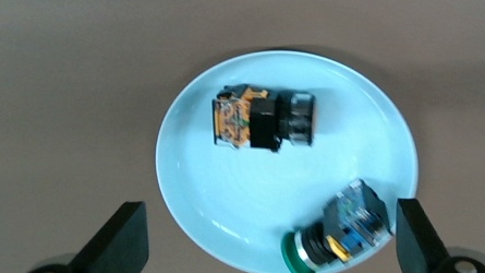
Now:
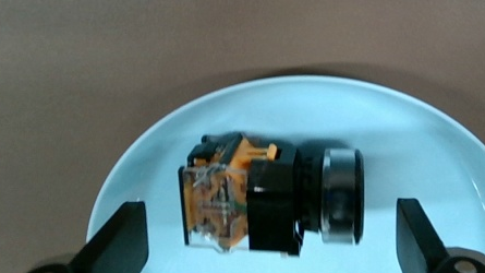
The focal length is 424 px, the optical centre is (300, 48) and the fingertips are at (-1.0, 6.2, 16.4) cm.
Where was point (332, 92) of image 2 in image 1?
[302, 62]
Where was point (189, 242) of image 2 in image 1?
[216, 143]
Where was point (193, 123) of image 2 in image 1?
[219, 78]
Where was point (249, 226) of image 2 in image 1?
[250, 134]
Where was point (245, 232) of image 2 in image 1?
[248, 137]
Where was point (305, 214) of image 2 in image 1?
[281, 128]
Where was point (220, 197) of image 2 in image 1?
[234, 117]
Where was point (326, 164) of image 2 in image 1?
[294, 102]
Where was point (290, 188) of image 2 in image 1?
[273, 113]
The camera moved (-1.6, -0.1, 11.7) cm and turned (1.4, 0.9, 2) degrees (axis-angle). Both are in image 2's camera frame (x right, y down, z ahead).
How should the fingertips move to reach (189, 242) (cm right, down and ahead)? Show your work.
Same point in image 1: (216, 143)
Lens distortion: small
Without the rotation = (216, 143) rotated by (-1.4, -0.9, -2) degrees = (212, 157)
Disparity in y = 157 − 242 = -85 px
Pixels from centre = 157 − 48 = 109 px
Depth = (focal length × move down − pixels from centre × move ahead) / disparity = (424 × (-0.1) − 109 × 11.7) / (-85) = (-42.4 − 1275.3) / (-85) = -1317.7 / (-85) = 15.5 cm
Right of the camera = (x − centre x) × depth / focal length = (189 − 300) × 15.5 / 424 = -4.1 cm
Down from the camera = (y − centre y) × depth / focal length = (242 − 48) × 15.5 / 424 = 7.1 cm
Offset = (right, down, depth) − fingertips = (-4.1, 7.1, 15.5) − (-1.0, 6.2, 16.4) = (-3.1, 0.9, -0.9) cm
If I closed now, would that point be between the fingertips? maybe
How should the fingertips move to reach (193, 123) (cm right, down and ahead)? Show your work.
Same point in image 1: (219, 78)
Lens distortion: small
Without the rotation = (219, 78) rotated by (-1.4, -0.9, -2) degrees = (213, 91)
Disparity in y = 91 − 123 = -32 px
Pixels from centre = 91 − 48 = 43 px
Depth = (focal length × move down − pixels from centre × move ahead) / disparity = (424 × (-0.1) − 43 × 11.7) / (-32) = (-42.4 − 503.1) / (-32) = -545.5 / (-32) = 17.0 cm
Right of the camera = (x − centre x) × depth / focal length = (193 − 300) × 17.0 / 424 = -4.3 cm
Down from the camera = (y − centre y) × depth / focal length = (123 − 48) × 17.0 / 424 = 3.0 cm
Offset = (right, down, depth) − fingertips = (-4.3, 3.0, 17.0) − (-1.0, 6.2, 16.4) = (-3.3, -3.2, 0.6) cm
If I closed now, would that point be between the fingertips? no
